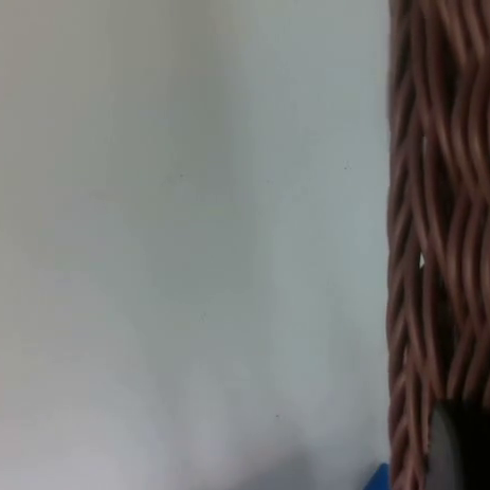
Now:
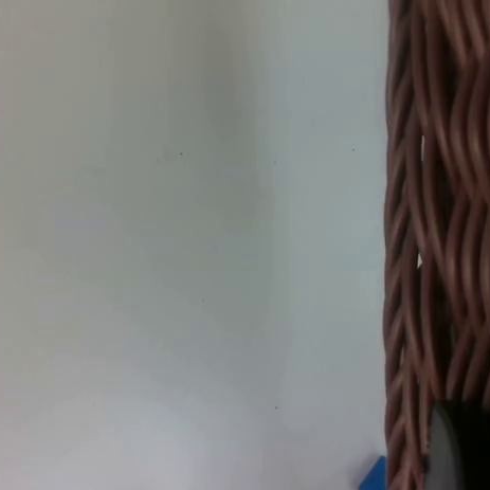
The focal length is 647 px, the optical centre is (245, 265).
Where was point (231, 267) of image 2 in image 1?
[230, 280]
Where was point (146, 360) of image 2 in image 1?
[151, 370]
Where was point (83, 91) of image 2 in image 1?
[87, 120]
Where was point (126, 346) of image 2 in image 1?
[132, 357]
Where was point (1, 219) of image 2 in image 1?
[13, 240]
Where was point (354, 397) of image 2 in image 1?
[353, 404]
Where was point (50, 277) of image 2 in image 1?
[59, 293]
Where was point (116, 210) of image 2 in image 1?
[120, 229]
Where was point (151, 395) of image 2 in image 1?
[157, 404]
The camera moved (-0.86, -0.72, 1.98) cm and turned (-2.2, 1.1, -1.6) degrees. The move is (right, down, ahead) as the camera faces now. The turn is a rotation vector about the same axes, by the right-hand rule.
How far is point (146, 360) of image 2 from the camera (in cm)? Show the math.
In image 1: (151, 370)
Lens distortion: small
Corrected for the turn = (151, 370) rotated by (2.2, -1.1, 1.6) degrees = (136, 342)
Disparity in y = 342 − 360 = -18 px
Pixels from centre = 342 − 265 = 77 px
Depth = (focal length × move down − pixels from centre × move ahead) / disparity = (647 × (-0.72) − 77 × 1.98) / (-18) = (-465.84 − 152.46) / (-18) = -618.3 / (-18) = 34.3 cm
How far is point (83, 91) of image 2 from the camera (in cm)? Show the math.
In image 1: (87, 120)
Lens distortion: small
Corrected for the turn = (87, 120) rotated by (2.2, -1.1, 1.6) degrees = (77, 88)
Disparity in x = 77 − 83 = -6 px, too small to triangulate
Depth by eye ≈ 33.0 cm
